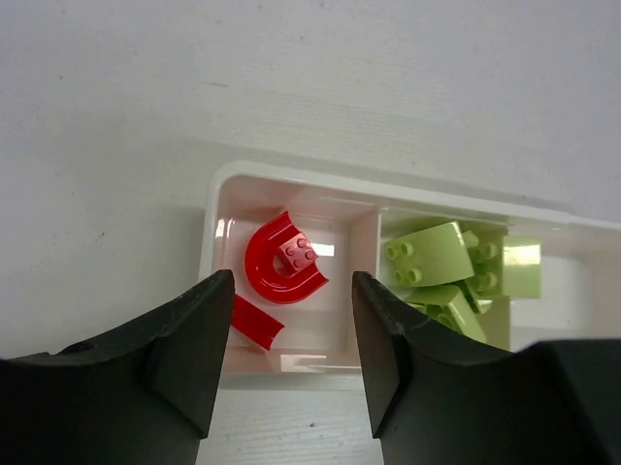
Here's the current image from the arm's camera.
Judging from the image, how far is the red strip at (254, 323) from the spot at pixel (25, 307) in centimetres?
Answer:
I get 11.8 cm.
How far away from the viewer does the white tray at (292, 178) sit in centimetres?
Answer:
That's 17.6 cm.
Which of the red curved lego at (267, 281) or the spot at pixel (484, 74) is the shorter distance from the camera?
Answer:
The red curved lego at (267, 281) is the nearer one.
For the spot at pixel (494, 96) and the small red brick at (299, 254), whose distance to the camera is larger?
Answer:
The spot at pixel (494, 96), I'd say.
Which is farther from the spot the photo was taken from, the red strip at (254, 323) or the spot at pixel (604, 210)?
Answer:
The spot at pixel (604, 210) is deeper.
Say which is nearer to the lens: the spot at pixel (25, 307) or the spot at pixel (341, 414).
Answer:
The spot at pixel (25, 307), I think.
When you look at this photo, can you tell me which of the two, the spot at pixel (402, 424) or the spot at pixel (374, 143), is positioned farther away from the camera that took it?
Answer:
the spot at pixel (374, 143)
